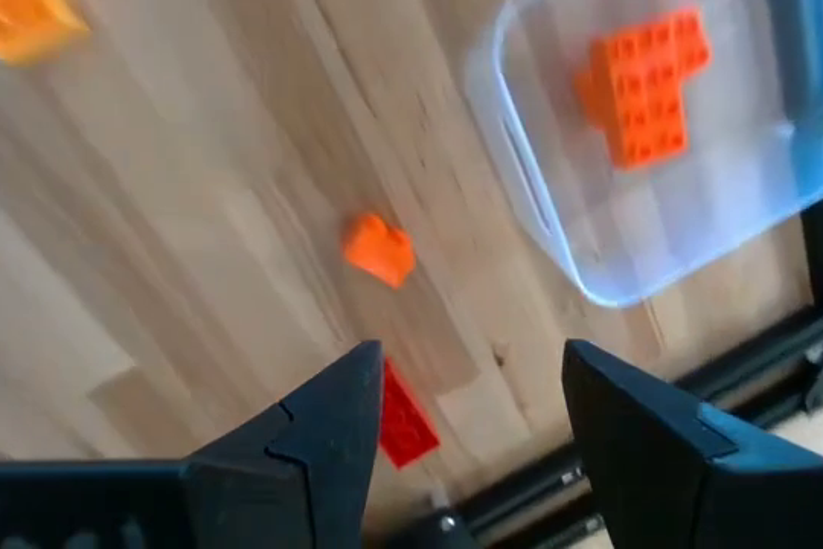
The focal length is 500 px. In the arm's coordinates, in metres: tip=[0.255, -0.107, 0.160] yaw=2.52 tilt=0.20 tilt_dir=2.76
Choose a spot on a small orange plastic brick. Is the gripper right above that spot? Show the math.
Small orange plastic brick: pixel (17, 29)
Spot straight below the gripper: (390, 215)
Gap right in the picture ≈ -0.147 m
Gap up in the picture ≈ 0.084 m
Picture right, in the arm's axes = (cos(yaw), sin(yaw)) = (cos(2.52), sin(2.52)) = (-0.813, 0.582)
Picture up, in the arm's axes = (-sin(yaw), cos(yaw)) = (-0.582, -0.813)
Move = gap right · picture right + gap up · picture up = -0.147 · (-0.813, 0.582) + 0.084 · (-0.582, -0.813) = (0.071, -0.154) m
Goal = tip + move = (0.255, -0.107) + (0.071, -0.154) = (0.326, -0.261) m
Distance to move = √(0.071² + (-0.154)²) = 0.170 m
Lined up (within 0.02 m)? 0.170 ≥ 0.02, so no
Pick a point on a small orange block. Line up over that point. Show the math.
Small orange block: pixel (380, 253)
Spot straight below the gripper: (390, 215)
Gap right in the picture ≈ -0.008 m
Gap up in the picture ≈ -0.014 m
Picture right, in the arm's axes = (cos(yaw), sin(yaw)) = (cos(2.52), sin(2.52)) = (-0.813, 0.582)
Picture up, in the arm's axes = (-sin(yaw), cos(yaw)) = (-0.582, -0.813)
Move = gap right · picture right + gap up · picture up = -0.008 · (-0.813, 0.582) + (-0.014) · (-0.582, -0.813) = (0.015, 0.007) m
Goal = tip + move = (0.255, -0.107) + (0.015, 0.007) = (0.270, -0.100) m
Distance to move = √(0.015² + 0.007²) = 0.017 m
Lined up before moving (within 0.02 m)? 0.017 < 0.02, so yes
